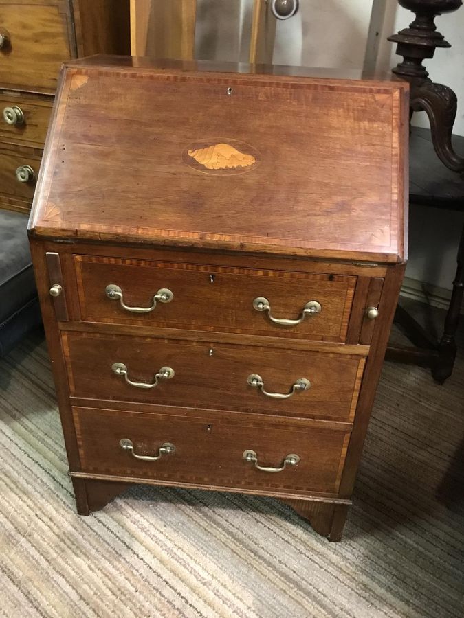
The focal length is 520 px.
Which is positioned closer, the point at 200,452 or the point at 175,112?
the point at 175,112

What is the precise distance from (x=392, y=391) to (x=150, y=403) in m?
0.96

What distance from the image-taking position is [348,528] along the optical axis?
132 centimetres

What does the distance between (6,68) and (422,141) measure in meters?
1.31

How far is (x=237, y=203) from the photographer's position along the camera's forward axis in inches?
35.2

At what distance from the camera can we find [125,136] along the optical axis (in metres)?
0.96

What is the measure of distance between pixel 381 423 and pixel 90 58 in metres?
1.28

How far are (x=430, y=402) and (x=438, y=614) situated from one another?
2.35 ft

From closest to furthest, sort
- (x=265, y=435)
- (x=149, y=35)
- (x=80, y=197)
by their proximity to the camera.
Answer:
(x=80, y=197)
(x=265, y=435)
(x=149, y=35)

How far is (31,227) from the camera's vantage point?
886 mm

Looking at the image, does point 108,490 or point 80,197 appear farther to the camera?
point 108,490

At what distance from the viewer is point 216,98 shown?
38.6 inches

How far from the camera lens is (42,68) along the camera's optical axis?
1.35 metres

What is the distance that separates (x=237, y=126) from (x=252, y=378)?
1.57ft

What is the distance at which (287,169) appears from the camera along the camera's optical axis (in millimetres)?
923

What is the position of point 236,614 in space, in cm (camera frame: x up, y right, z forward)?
(-66, 1, 112)

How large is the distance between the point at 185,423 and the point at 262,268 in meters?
0.42

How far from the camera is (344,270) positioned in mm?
883

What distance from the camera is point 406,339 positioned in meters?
1.99

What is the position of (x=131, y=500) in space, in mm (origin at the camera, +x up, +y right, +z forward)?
(-496, -259, 1354)

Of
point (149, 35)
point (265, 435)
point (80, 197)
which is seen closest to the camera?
point (80, 197)

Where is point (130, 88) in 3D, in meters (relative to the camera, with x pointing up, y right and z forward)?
(0.41, -0.19, 0.98)
